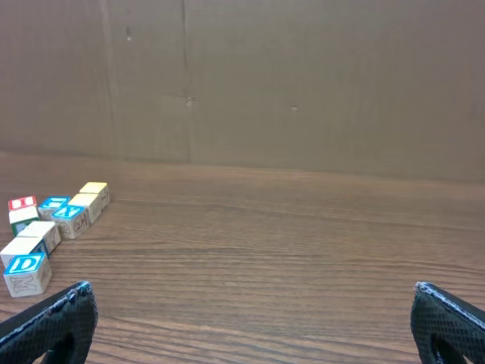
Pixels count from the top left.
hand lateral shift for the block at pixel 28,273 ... 219 millimetres to the left
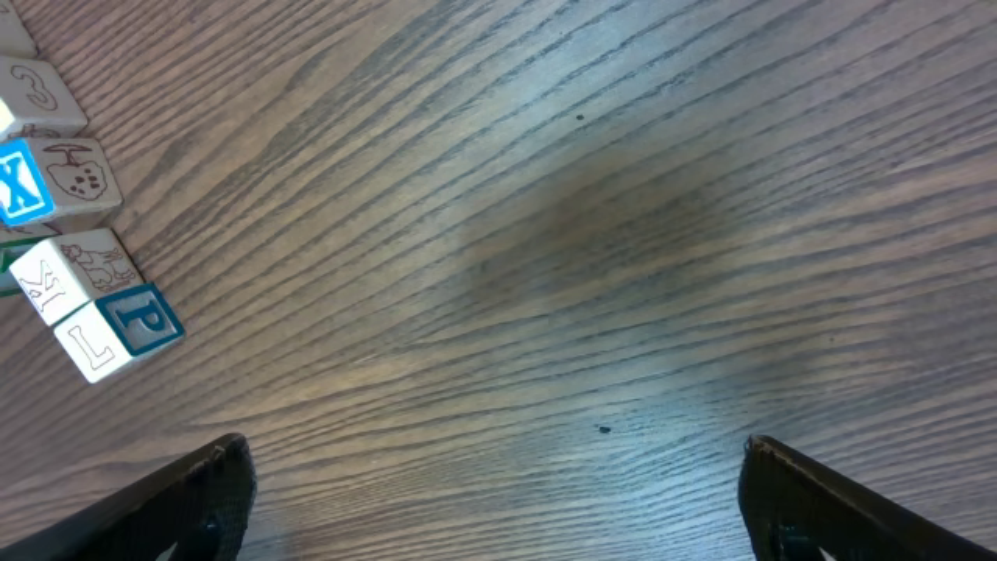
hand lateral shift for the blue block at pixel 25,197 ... 189 millimetres to the left
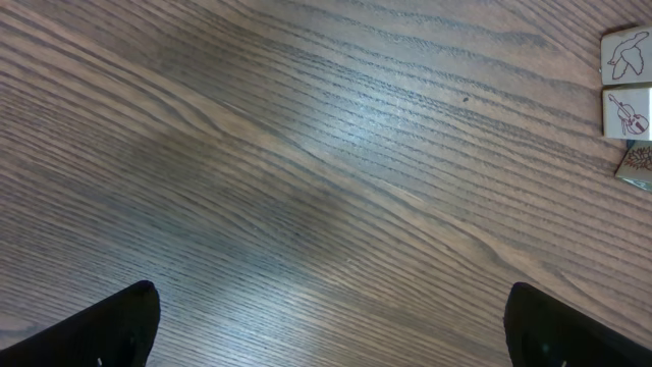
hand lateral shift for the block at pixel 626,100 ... 177 millimetres to the right
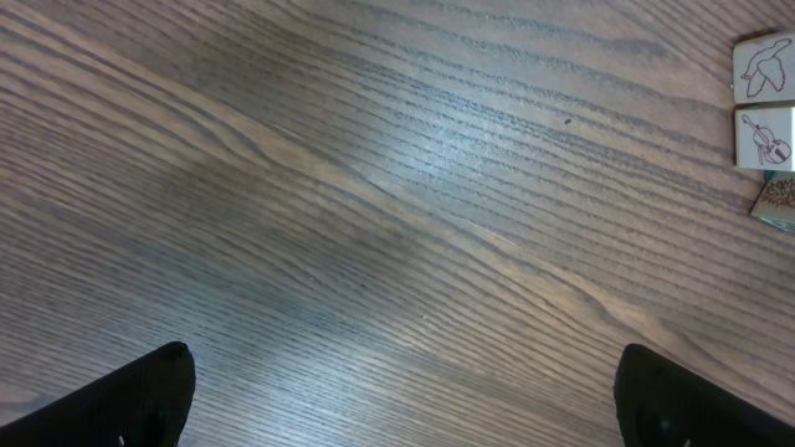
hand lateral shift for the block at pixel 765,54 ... 170 millimetres to the right
